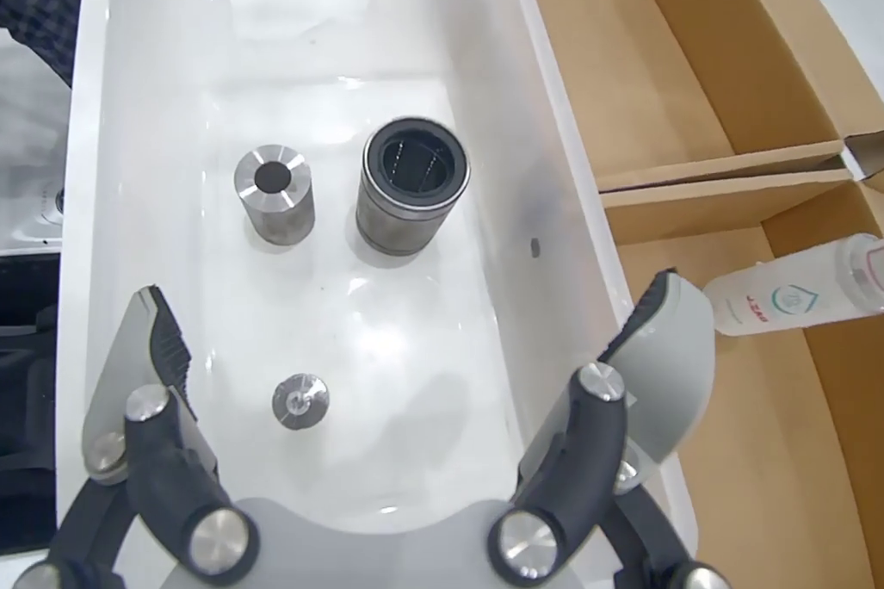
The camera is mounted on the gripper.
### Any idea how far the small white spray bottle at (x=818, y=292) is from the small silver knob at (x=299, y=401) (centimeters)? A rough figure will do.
Going straight from the small white spray bottle at (x=818, y=292) to the small silver knob at (x=299, y=401) covers 26 cm.

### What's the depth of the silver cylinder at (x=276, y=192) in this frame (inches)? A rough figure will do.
The camera is separated from the silver cylinder at (x=276, y=192) by 8 in.

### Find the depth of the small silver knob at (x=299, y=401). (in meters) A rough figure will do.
The small silver knob at (x=299, y=401) is at a depth of 0.19 m.

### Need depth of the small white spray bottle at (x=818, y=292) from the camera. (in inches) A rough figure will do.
The small white spray bottle at (x=818, y=292) lies at roughly 7 in from the camera.

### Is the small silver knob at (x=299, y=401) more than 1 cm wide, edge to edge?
Yep.

